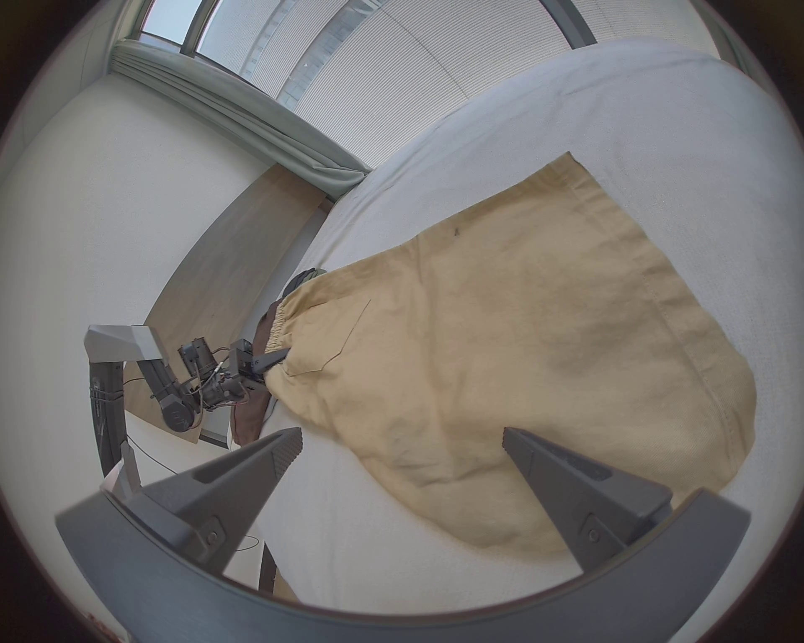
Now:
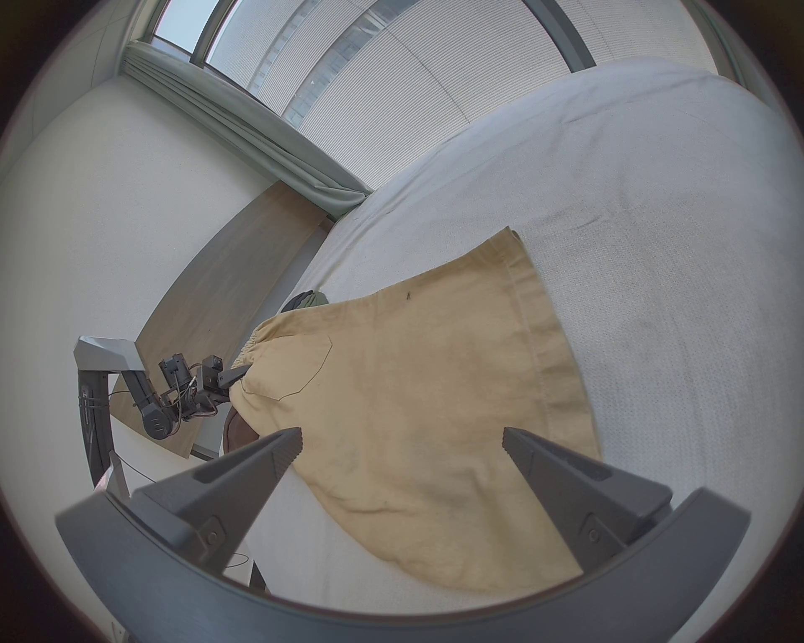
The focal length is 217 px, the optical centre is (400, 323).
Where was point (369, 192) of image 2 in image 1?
[369, 171]
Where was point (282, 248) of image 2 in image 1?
[283, 230]
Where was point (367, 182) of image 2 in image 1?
[365, 162]
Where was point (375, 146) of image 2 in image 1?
[373, 125]
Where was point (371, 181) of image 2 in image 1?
[370, 160]
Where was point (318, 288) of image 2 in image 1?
[320, 265]
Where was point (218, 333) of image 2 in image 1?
[222, 317]
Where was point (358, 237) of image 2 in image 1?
[359, 214]
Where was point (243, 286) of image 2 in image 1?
[245, 270]
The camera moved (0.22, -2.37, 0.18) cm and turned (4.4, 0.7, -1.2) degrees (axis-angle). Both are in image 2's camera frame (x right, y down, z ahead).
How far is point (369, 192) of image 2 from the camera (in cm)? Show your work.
Match in image 1: (369, 171)
Lens distortion: too large to triangulate
Depth by eye ≈ 114.6 cm
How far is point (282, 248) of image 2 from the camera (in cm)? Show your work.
Match in image 1: (283, 230)
Lens distortion: too large to triangulate
Depth by eye ≈ 105.0 cm
